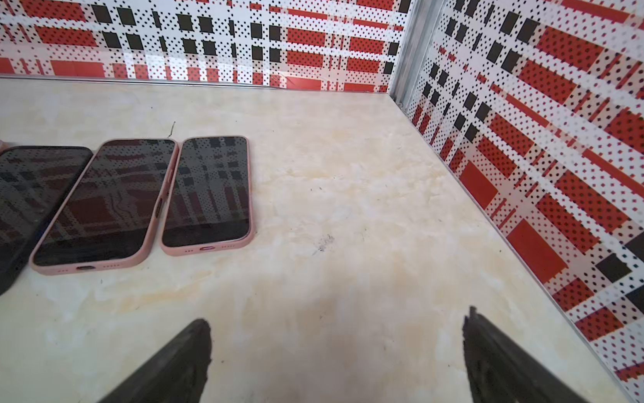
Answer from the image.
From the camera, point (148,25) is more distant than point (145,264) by 19cm.
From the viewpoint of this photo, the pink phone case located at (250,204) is 25cm away.
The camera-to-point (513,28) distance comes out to 30cm.
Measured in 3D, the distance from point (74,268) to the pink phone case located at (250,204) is 13cm.
